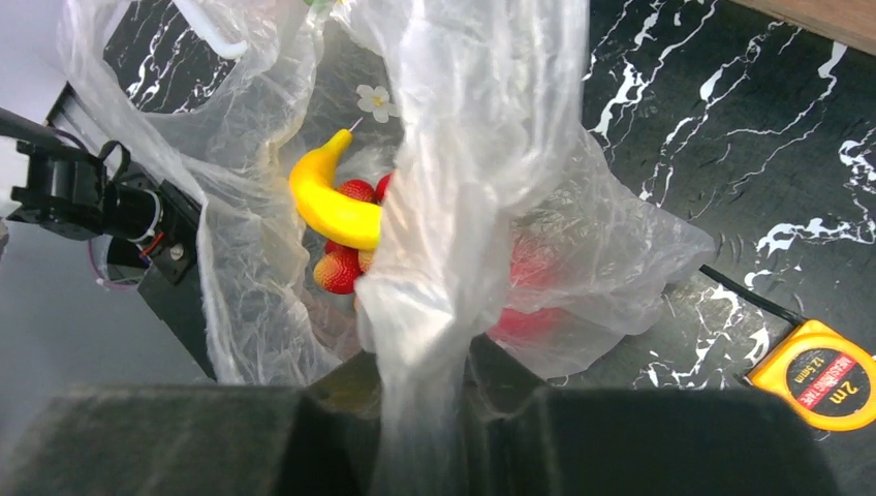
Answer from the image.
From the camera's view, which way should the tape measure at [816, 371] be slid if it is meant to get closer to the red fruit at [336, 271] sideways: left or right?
left
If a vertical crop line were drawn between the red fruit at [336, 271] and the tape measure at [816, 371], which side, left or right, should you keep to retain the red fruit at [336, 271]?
left
